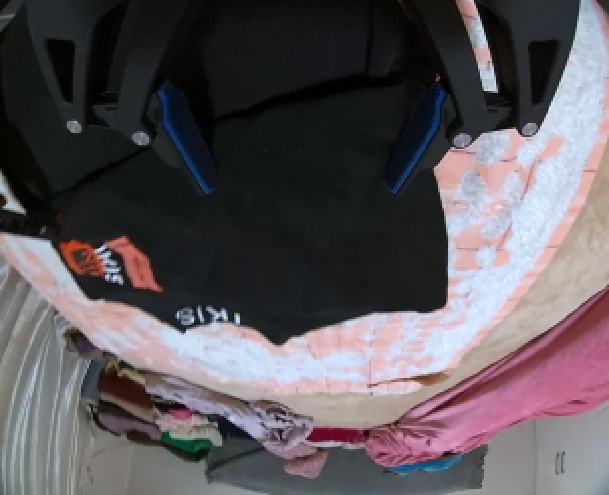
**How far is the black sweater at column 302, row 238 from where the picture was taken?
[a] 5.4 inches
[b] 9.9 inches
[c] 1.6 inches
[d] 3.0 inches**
[a] 5.4 inches

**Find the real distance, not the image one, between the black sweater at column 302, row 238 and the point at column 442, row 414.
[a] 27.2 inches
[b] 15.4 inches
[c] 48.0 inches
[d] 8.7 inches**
[a] 27.2 inches

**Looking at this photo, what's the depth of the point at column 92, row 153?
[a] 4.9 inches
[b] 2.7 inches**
[a] 4.9 inches

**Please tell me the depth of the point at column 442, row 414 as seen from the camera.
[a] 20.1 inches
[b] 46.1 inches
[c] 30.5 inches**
[a] 20.1 inches

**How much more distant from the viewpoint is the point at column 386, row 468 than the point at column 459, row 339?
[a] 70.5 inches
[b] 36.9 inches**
[b] 36.9 inches

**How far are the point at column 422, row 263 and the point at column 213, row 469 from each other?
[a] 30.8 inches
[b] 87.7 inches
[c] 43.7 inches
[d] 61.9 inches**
[b] 87.7 inches

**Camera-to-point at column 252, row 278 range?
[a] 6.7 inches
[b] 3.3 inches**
[a] 6.7 inches

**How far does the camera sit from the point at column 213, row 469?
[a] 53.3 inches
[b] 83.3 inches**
[a] 53.3 inches

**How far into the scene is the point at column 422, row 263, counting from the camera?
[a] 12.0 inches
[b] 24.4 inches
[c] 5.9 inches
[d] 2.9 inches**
[c] 5.9 inches

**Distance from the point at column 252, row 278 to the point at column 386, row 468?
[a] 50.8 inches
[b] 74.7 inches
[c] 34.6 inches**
[b] 74.7 inches

